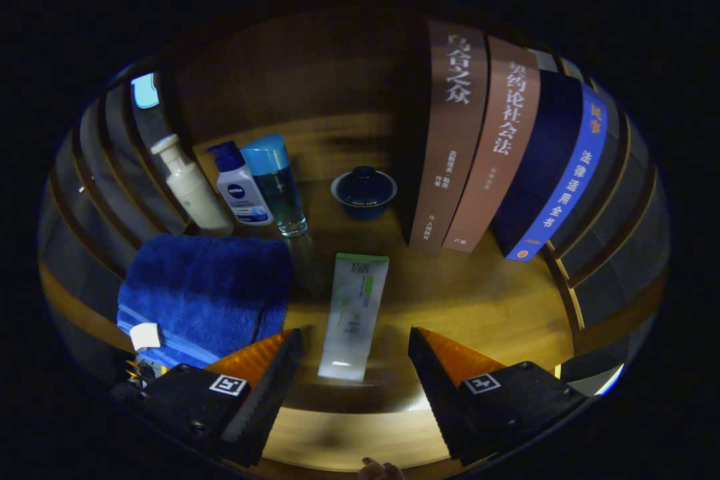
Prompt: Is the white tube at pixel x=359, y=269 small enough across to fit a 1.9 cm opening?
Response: no

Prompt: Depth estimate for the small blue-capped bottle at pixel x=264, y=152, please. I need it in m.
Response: 0.157 m

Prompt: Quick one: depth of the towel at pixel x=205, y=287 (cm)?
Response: 14.7 cm

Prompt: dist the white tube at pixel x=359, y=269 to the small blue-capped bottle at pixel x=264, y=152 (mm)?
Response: 159 mm

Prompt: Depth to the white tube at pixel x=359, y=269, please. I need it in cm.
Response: 22.5 cm

